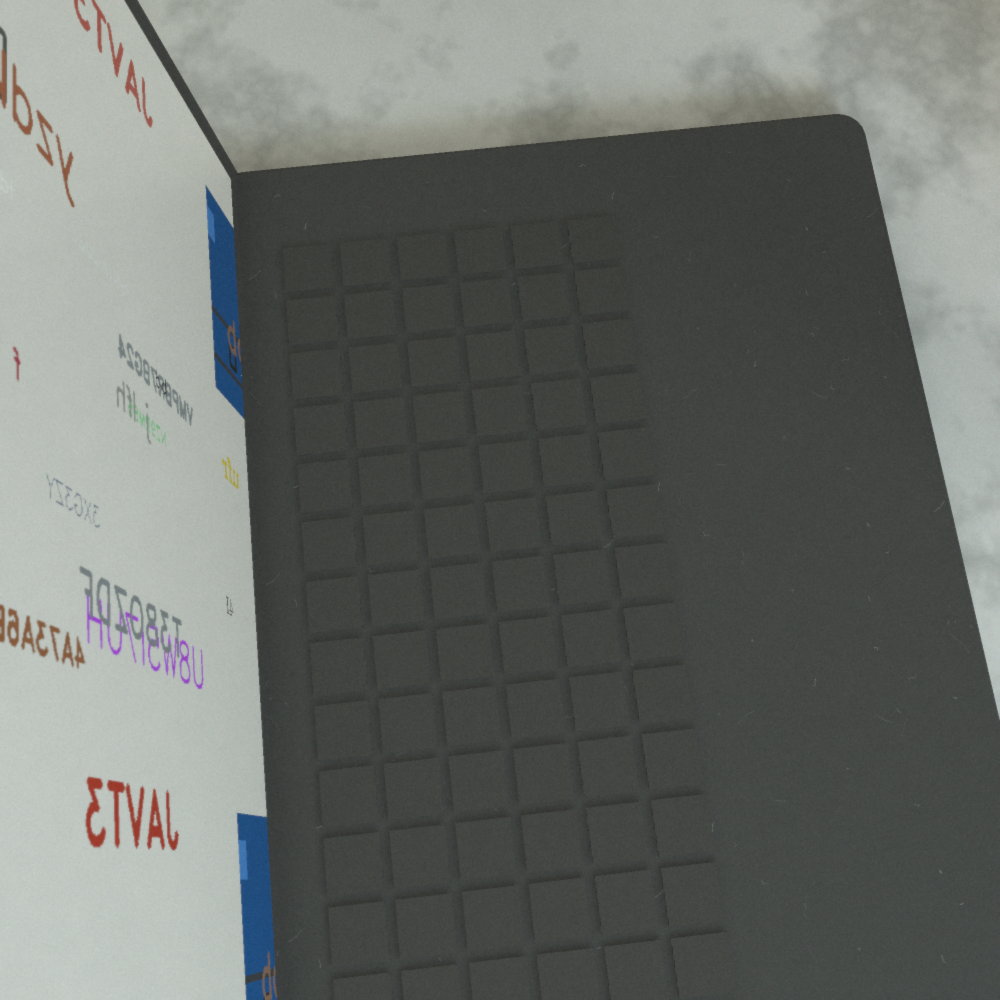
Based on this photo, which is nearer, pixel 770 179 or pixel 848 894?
pixel 848 894

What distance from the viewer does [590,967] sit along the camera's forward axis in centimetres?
34.9

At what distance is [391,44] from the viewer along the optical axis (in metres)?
0.453

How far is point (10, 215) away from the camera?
24.1cm

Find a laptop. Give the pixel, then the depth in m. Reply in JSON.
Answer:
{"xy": [469, 566], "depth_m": 0.383}

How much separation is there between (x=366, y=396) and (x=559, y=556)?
8.1 cm

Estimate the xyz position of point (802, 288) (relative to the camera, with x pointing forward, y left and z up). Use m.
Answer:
(0.412, -0.100, 0.070)

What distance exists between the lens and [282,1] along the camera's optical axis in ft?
1.505

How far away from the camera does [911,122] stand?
44.4 centimetres

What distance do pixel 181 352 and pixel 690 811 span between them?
0.632 ft

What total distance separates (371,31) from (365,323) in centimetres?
12.3

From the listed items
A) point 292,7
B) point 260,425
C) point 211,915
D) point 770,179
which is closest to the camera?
point 211,915

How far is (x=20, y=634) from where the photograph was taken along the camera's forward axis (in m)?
0.221

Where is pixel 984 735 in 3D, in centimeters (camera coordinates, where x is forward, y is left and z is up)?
(36.9, -14.3, -6.9)

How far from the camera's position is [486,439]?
0.396 meters

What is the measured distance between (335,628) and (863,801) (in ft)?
0.535

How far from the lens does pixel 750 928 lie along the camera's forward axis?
1.157ft

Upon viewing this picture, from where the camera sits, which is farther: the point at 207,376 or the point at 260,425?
the point at 260,425
